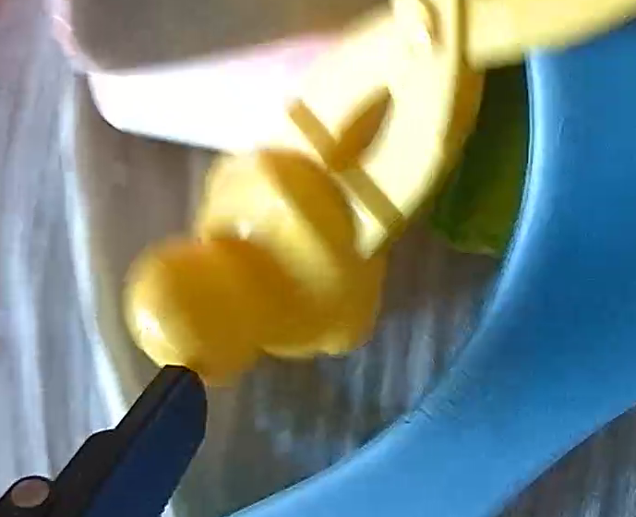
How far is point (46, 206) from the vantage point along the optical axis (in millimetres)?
222

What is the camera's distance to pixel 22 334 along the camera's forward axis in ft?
0.689

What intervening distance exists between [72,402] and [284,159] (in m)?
0.142

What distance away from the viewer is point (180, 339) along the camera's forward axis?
0.391ft

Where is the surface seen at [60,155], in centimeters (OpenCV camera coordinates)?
(-11.3, -4.1, 22.6)

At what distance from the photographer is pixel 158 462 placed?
0.343ft

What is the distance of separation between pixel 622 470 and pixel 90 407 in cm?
18.8

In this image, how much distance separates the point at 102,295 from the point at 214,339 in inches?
3.53

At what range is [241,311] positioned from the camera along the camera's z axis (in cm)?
12.1

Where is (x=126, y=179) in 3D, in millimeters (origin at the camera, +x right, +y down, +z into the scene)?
(-71, -27, 200)

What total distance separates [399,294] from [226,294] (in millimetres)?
71

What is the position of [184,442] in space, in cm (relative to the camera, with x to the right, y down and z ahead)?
(-3.0, 4.0, 11.7)

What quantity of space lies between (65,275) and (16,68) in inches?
4.59

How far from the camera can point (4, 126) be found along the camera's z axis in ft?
0.782

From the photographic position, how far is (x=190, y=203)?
194 millimetres

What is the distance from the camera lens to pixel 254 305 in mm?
122

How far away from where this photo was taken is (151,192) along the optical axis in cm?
19.7
